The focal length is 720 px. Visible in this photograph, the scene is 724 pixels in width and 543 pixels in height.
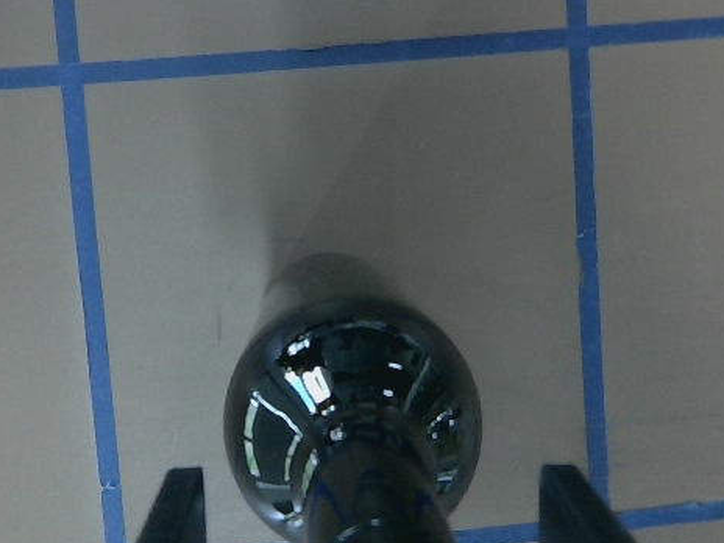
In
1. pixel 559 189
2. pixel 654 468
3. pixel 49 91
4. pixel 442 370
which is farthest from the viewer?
pixel 654 468

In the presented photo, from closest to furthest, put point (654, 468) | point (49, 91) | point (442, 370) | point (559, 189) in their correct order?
point (442, 370)
point (49, 91)
point (559, 189)
point (654, 468)

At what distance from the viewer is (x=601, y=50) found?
34.8 cm

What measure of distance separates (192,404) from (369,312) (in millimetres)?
178

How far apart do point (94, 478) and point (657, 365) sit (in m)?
0.28

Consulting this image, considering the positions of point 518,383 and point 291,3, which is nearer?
point 291,3

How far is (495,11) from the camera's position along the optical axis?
0.34 meters

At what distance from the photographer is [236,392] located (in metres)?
0.21

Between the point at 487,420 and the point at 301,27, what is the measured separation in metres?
0.21

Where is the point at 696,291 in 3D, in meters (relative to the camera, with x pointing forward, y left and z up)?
(0.368, -0.165, -0.009)

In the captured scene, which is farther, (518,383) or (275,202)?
(518,383)

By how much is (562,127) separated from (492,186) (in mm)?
44

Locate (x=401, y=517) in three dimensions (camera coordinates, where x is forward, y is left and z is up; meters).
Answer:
(0.129, -0.007, -0.043)

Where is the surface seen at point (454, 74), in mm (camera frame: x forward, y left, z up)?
(342, -44, 94)

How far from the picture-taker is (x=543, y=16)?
34.3cm

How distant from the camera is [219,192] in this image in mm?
339

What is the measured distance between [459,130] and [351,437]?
0.21m

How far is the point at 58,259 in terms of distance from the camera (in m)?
0.34

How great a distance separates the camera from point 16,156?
12.88 inches

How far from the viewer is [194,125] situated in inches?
13.13

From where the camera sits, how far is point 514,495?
0.37 m

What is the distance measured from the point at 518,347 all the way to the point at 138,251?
191 mm

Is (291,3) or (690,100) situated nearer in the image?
(291,3)
